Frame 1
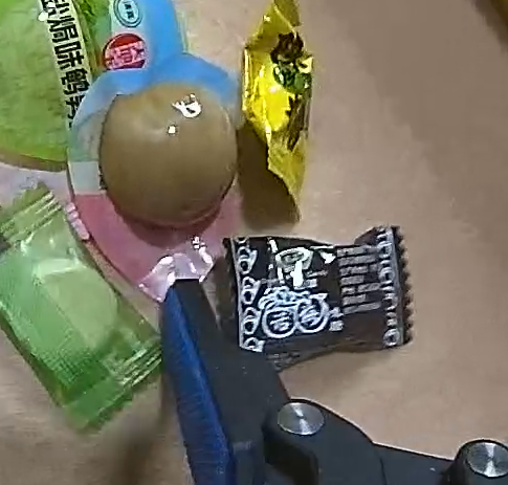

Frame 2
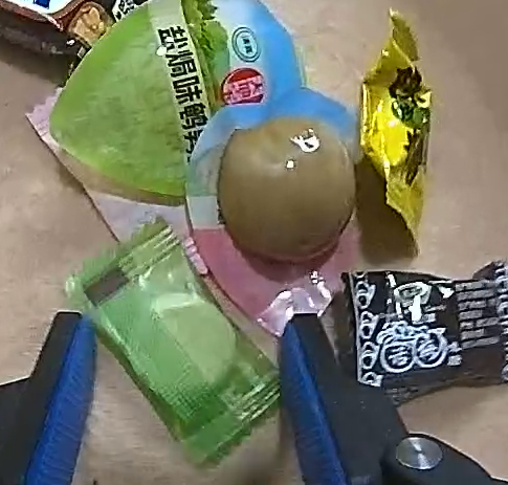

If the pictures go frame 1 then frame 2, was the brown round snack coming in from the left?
yes

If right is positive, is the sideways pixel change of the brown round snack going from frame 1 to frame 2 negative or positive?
positive

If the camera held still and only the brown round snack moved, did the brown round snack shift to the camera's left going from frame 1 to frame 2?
no

